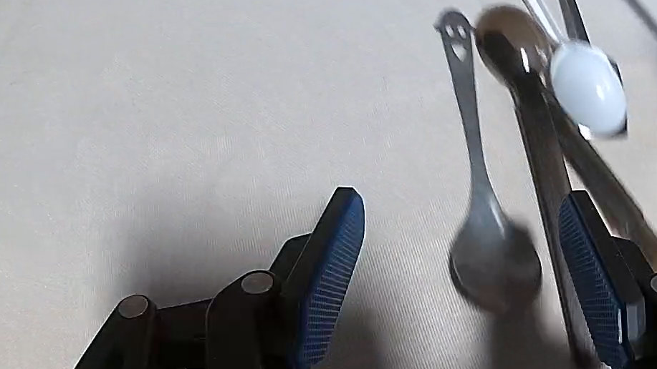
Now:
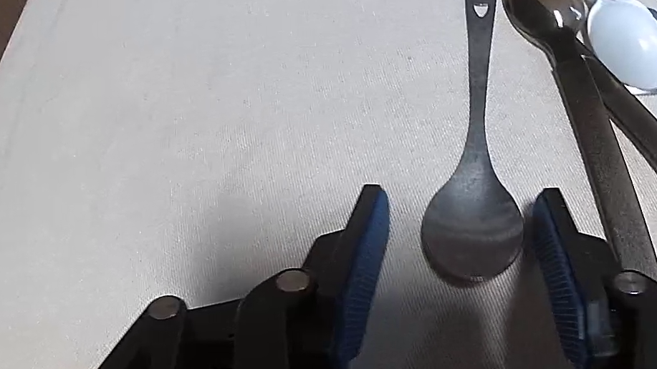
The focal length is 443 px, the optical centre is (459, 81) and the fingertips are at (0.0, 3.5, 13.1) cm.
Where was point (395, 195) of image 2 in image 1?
[367, 207]
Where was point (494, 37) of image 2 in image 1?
[465, 72]
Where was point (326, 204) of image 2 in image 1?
[301, 219]
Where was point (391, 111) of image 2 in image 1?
[366, 133]
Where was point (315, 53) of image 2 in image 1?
[297, 68]
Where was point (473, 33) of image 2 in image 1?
[446, 66]
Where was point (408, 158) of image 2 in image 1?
[379, 180]
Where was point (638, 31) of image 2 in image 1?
[596, 78]
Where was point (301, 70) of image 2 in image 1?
[283, 83]
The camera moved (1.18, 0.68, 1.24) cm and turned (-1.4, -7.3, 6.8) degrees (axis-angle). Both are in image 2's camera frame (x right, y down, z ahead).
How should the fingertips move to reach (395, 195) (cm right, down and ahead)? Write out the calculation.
Match in image 1: (367, 207)
Lens distortion: small
Without the rotation = (367, 207) rotated by (1.4, 7.3, -6.8) degrees = (439, 200)
Shift in x = 439 − 395 = 44 px
Pixels from centre = 439 − 459 = -20 px
Depth = (focal length × move right − pixels from centre × move ahead) / shift = (443 × 1.18 − (-20) × 1.24) / 44 = (522.74 − (-24.8)) / 44 = 547.54 / 44 = 12.4 cm
Right of the camera = (x − centre x) × depth / focal length = (395 − 459) × 12.4 / 443 = -1.8 cm
Down from the camera = (y − centre y) × depth / focal length = (195 − 81) × 12.4 / 443 = 3.2 cm
From the fingertips = (right, down, depth) − fingertips = (-1.8, 3.2, 12.4) − (0.0, 3.5, 13.1) = (-1.8, -0.3, -0.7) cm
Between the fingers? yes
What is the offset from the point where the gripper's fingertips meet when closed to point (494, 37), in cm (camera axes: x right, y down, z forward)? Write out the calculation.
Match in image 1: (465, 72)
Lens distortion: small
Without the rotation = (465, 72) rotated by (1.4, 7.3, -6.8) degrees = (520, 57)
Shift in x = 520 − 494 = 26 px
Pixels from centre = 520 − 459 = 61 px
Depth = (focal length × move right − pixels from centre × move ahead) / shift = (443 × 1.18 − 61 × 1.24) / 26 = (522.74 − 75.64) / 26 = 447.1 / 26 = 17.2 cm
Right of the camera = (x − centre x) × depth / focal length = (494 − 459) × 17.2 / 443 = 1.4 cm
Down from the camera = (y − centre y) × depth / focal length = (37 − 81) × 17.2 / 443 = -1.7 cm
From the fingertips = (right, down, depth) − fingertips = (1.4, -1.7, 17.2) − (0.0, 3.5, 13.1) = (1.4, -5.2, 4.1) cm
Between the fingers? no
